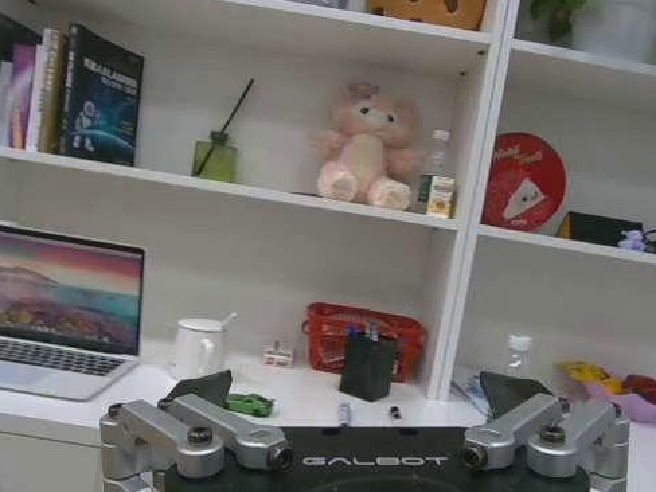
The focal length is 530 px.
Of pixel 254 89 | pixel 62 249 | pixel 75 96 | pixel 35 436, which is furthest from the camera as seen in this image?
pixel 254 89

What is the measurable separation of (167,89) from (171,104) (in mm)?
33

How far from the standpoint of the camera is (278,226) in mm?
1192

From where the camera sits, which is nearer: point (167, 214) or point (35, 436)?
point (35, 436)

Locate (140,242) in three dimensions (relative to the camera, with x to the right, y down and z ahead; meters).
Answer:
(-0.428, -0.007, 1.201)

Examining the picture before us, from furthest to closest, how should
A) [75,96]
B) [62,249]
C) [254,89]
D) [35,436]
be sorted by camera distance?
[254,89] > [75,96] > [62,249] > [35,436]

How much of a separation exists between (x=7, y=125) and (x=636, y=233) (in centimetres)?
124.3

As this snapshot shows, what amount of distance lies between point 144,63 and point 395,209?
2.141ft

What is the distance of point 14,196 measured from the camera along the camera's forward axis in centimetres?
117.4

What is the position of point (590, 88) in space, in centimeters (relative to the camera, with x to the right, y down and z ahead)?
(53.7, -32.3, 107.3)

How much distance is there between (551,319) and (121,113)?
1.062 meters

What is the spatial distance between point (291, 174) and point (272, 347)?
0.387 meters

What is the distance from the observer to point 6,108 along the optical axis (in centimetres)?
102.3

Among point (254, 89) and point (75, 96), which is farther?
point (254, 89)

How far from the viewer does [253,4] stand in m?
0.945

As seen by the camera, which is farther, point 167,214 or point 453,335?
point 167,214

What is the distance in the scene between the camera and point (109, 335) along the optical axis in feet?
2.958

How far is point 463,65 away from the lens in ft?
3.545

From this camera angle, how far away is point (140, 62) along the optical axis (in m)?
1.157

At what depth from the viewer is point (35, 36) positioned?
3.625 ft

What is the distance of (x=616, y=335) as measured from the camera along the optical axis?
1209 millimetres

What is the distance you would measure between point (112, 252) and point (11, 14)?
59.9 cm

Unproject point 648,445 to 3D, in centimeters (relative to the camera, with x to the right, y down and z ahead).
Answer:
(57.4, 35.8, 91.9)
